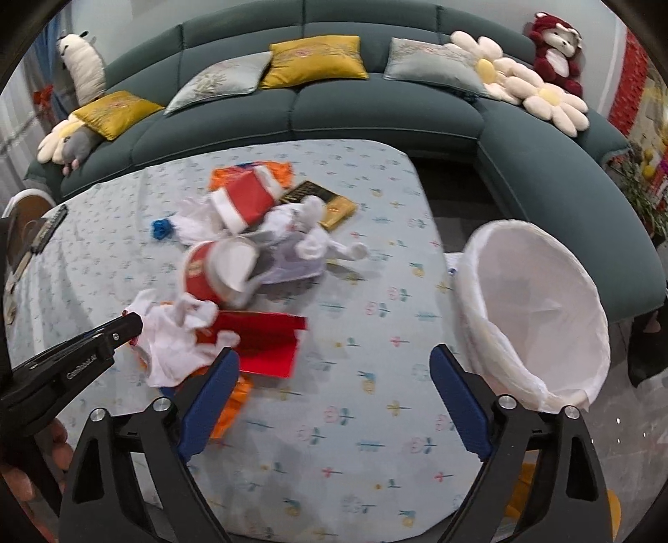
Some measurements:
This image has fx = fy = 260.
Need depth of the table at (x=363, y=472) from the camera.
around 17.2 centimeters

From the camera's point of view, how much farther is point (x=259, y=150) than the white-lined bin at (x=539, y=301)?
around 10.3 centimeters

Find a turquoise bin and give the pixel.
no turquoise bin visible

